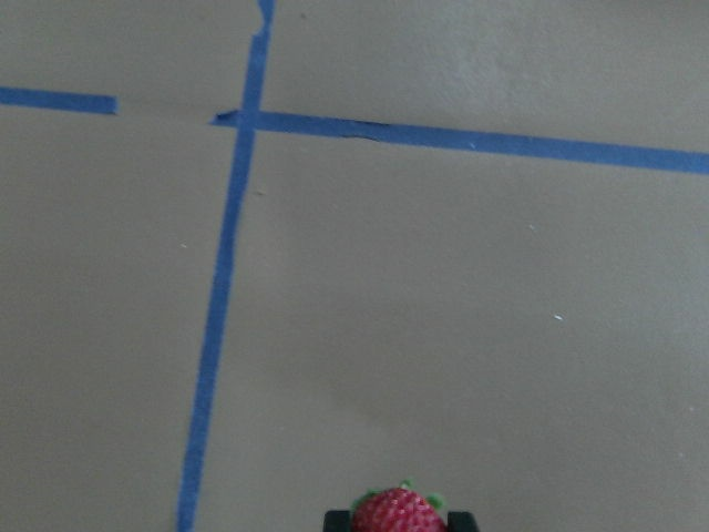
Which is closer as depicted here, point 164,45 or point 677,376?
point 677,376

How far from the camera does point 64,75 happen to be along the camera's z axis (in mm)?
274

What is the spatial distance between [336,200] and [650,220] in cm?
14.9

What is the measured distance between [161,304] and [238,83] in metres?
0.119

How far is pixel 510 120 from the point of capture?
0.250m

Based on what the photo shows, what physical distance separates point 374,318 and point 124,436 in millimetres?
135

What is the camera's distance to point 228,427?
245 mm

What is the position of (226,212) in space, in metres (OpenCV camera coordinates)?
(-0.065, -0.026, 0.257)

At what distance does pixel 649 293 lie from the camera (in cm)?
23.6

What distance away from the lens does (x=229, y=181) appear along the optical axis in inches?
10.19

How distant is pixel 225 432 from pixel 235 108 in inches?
6.37

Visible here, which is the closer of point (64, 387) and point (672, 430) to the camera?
point (672, 430)

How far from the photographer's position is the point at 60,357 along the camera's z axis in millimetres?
256

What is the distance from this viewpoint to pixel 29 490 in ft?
0.820

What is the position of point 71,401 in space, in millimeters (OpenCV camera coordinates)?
(-141, 68, 253)

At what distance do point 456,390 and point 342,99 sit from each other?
15.3 cm

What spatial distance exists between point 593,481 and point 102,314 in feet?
0.806

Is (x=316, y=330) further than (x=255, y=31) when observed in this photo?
No

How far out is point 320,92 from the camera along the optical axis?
260 millimetres

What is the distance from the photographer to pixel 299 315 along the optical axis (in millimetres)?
248

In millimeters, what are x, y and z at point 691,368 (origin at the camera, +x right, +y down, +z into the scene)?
(152, 47, 230)
